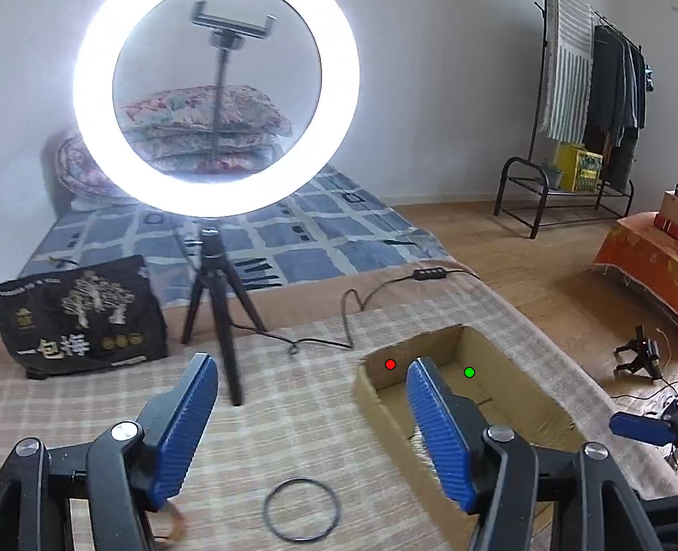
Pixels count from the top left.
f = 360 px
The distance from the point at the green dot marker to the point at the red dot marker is 0.119 m.
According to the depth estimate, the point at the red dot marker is 0.406 m from the camera.
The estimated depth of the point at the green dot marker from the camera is 0.436 m.
